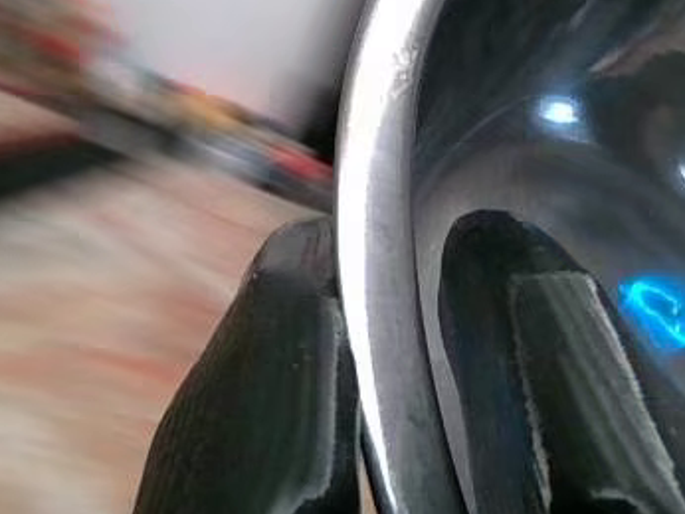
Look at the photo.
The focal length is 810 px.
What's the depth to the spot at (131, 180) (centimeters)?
About 88.6 centimeters
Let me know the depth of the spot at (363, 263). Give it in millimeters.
About 75 millimeters
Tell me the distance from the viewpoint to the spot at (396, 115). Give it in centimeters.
About 8.3 centimeters
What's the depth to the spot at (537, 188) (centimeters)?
About 15.2 centimeters
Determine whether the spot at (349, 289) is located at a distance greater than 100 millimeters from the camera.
No
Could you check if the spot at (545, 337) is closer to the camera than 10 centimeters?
Yes
